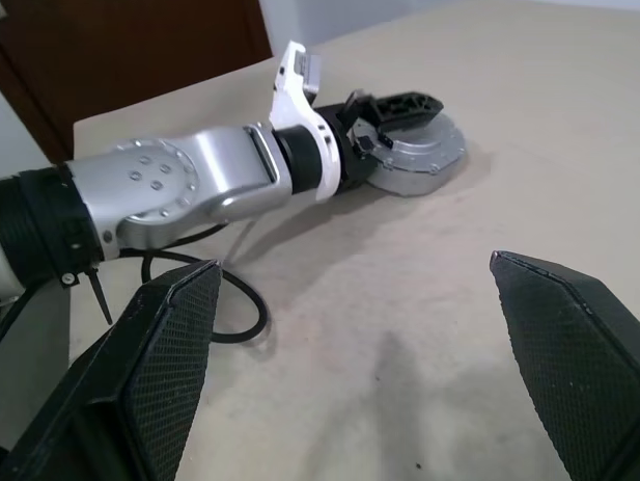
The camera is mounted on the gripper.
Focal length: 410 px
Operator: Depth of point (435,207) minus depth of point (418,390)?
A: 186 mm B: 91 mm C: 45 mm D: 22 mm
Robot: B
Operator: Depth of point (242,263) minus depth of point (627,343)?
A: 226 mm B: 355 mm
Robot: A
Operator: Depth of point (199,158) minus depth of point (148,378)?
A: 312 mm B: 652 mm C: 149 mm
Robot: C
Operator: How much distance separates the camera from point (149,441)?
A: 64 mm B: 262 mm C: 130 mm
Robot: A
